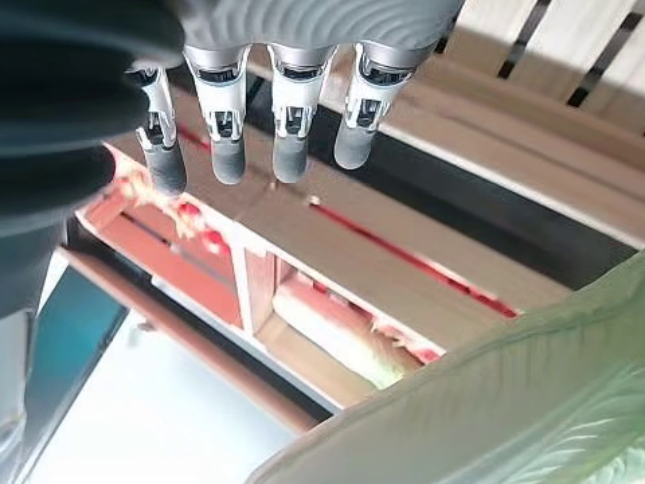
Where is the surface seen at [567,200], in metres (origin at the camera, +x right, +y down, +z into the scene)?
(0.240, -0.038, 0.471)

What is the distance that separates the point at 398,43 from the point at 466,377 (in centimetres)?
15.1

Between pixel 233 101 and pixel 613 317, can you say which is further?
pixel 613 317

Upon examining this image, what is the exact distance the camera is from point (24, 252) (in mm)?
67

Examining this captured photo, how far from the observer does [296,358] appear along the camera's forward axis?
2.584ft

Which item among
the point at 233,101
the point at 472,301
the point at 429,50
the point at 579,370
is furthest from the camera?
the point at 472,301

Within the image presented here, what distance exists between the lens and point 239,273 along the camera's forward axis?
1.723ft

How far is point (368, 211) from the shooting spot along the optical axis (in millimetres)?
505

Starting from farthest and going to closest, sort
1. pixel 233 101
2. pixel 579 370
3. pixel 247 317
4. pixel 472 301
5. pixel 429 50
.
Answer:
pixel 247 317, pixel 472 301, pixel 579 370, pixel 233 101, pixel 429 50

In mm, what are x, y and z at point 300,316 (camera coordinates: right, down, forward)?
(-38, 127, 718)

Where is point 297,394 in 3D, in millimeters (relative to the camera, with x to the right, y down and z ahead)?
(-48, 303, 821)

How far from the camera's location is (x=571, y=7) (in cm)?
47.6

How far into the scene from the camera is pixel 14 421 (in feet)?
0.267

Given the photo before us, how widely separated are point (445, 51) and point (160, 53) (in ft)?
1.779

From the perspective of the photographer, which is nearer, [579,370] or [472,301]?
[579,370]

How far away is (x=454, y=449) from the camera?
0.184 metres

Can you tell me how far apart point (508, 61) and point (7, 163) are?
1.841 feet

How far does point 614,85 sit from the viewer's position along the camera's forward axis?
48.9 centimetres

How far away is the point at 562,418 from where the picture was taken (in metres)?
0.199

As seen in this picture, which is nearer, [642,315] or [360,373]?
[642,315]

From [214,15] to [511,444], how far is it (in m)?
0.194

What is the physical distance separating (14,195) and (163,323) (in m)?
0.888

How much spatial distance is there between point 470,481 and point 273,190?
39.0 centimetres
